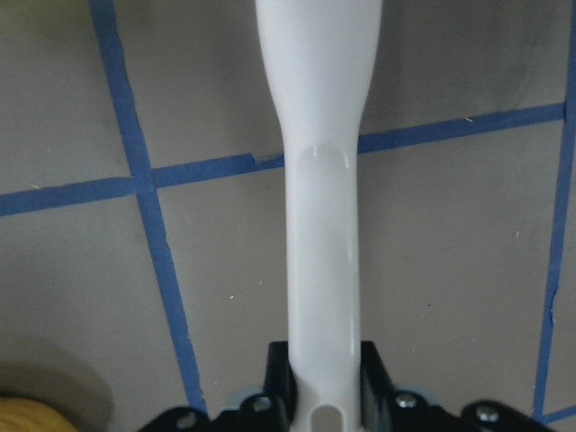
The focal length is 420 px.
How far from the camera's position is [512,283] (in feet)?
0.901

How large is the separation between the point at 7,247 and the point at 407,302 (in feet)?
0.723

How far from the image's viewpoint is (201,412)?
109 mm

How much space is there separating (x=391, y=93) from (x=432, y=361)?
179mm

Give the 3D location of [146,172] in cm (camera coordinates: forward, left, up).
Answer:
(20.2, 6.9, 2.2)

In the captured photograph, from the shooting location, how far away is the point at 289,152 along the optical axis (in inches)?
5.68

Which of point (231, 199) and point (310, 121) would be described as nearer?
point (310, 121)

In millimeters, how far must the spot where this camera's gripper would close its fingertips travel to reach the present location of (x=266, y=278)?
81

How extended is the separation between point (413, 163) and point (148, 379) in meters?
0.193

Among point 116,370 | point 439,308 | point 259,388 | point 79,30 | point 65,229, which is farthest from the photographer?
point 439,308

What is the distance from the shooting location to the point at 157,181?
0.204 m

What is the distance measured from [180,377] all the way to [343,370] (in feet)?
0.452

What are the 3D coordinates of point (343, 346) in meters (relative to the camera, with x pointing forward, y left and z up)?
(0.137, -0.018, -0.042)

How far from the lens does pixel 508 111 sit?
0.235 m

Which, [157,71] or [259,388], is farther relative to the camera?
[157,71]

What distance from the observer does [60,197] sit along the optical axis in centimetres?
19.7

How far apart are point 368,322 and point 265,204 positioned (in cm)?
10.2

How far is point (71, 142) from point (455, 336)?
0.254 m

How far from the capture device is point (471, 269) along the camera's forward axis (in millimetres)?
263

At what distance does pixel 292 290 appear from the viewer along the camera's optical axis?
14.1cm

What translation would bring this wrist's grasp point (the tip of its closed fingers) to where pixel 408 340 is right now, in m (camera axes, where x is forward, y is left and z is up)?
(0.110, -0.065, -0.022)

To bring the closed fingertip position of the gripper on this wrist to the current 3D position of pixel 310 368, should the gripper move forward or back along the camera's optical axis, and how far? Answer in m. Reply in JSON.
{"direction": "back", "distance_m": 0.023}

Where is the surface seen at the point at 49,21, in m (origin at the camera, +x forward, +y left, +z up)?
(0.174, 0.100, 0.083)

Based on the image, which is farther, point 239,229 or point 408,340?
point 408,340

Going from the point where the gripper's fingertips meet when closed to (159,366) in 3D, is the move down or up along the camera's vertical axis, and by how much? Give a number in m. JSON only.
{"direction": "down", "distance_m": 0.027}

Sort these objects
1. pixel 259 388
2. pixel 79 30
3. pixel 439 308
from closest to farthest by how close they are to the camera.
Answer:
pixel 259 388 < pixel 79 30 < pixel 439 308

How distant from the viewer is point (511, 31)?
0.722 ft
